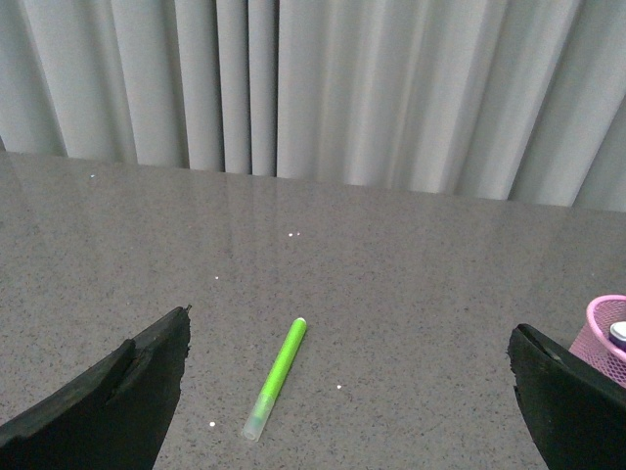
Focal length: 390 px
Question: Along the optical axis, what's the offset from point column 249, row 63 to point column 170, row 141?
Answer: Around 11.5 cm deeper.

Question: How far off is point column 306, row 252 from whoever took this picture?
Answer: About 53.5 cm from the camera.

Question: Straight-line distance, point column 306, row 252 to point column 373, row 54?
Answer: approx 32.9 cm

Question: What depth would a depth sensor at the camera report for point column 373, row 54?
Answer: About 60.4 cm from the camera.

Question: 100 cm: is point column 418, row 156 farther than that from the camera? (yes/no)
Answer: no

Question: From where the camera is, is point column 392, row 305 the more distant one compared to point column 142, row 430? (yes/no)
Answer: yes

